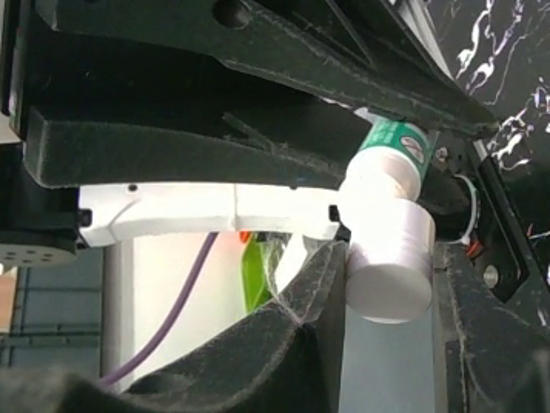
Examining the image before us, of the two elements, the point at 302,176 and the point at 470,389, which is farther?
the point at 302,176

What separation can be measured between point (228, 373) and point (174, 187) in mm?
459

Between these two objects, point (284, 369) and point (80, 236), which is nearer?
point (284, 369)

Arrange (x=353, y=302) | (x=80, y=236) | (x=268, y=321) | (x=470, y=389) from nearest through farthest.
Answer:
(x=470, y=389) → (x=268, y=321) → (x=353, y=302) → (x=80, y=236)

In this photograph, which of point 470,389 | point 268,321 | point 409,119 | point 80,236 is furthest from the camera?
point 80,236

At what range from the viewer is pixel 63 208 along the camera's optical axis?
0.529 m

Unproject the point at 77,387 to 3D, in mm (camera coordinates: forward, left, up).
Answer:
(44, 11, -11)

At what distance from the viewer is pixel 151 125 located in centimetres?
19.5

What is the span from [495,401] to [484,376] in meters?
0.018

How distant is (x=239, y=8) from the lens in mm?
178

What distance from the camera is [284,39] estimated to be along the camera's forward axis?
18.0 centimetres

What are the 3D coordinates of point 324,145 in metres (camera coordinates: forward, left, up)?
(0.205, -0.016, 0.019)

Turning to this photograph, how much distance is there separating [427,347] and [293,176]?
1.732 ft

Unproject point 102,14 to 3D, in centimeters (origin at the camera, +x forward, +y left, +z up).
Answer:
(17.3, 4.1, 4.7)

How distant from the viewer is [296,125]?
21.1 cm

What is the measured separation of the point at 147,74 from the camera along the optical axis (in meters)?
0.203

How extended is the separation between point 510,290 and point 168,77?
1.389 feet

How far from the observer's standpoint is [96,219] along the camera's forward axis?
52.5 cm

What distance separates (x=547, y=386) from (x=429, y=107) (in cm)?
15.1

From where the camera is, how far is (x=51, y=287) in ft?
8.509

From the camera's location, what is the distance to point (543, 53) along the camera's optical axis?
523 millimetres

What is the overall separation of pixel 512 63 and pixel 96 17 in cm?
47.3

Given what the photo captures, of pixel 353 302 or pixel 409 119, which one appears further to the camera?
pixel 409 119
